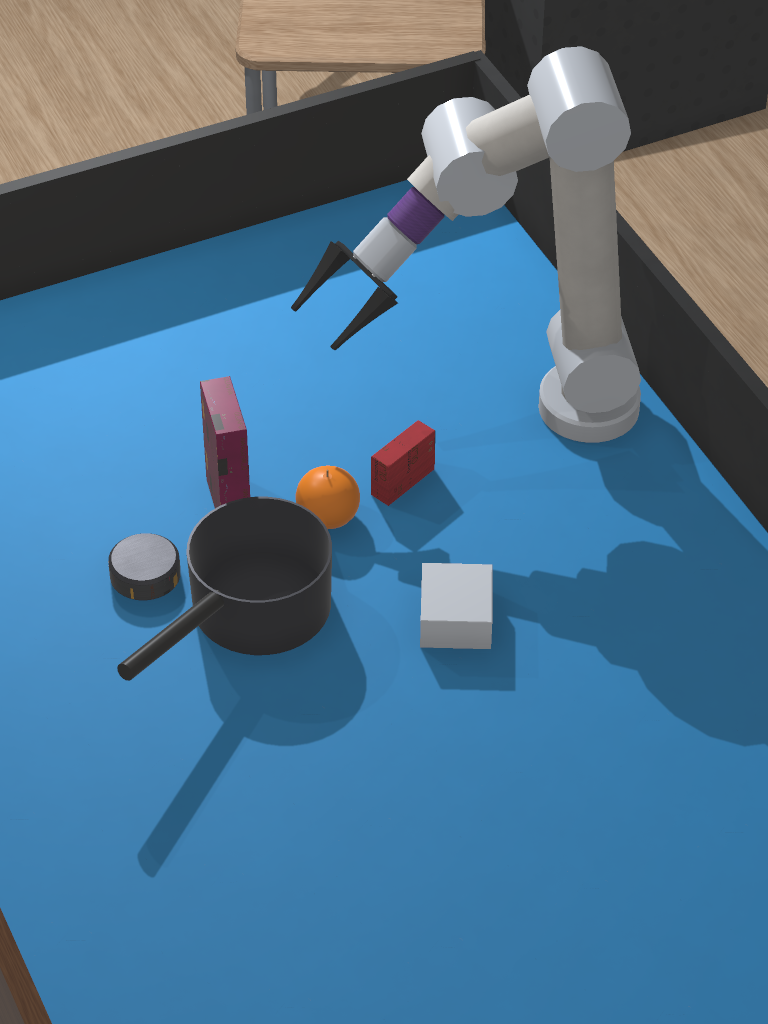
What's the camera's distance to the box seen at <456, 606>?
2.94m
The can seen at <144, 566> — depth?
3.00m
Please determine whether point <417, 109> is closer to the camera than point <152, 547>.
No
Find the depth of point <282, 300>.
3.39m
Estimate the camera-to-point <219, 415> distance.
2.99m
